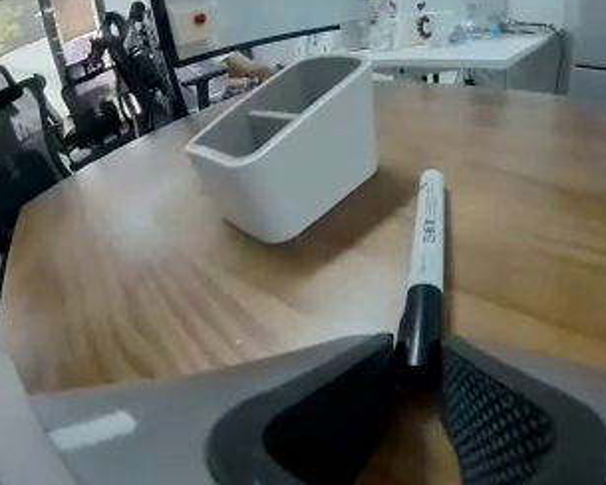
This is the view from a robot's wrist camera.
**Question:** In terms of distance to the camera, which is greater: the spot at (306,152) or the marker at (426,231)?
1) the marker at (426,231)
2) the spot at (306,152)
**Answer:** 2

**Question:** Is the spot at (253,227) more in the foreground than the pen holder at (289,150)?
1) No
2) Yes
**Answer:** 1

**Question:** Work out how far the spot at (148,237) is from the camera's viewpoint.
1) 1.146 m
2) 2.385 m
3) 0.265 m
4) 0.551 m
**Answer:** 3

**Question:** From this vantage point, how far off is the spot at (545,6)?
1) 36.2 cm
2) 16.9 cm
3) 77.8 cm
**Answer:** 3

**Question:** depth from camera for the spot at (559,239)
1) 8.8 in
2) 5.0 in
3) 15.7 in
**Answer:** 2

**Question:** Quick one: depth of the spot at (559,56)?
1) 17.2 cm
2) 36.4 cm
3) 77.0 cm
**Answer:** 3

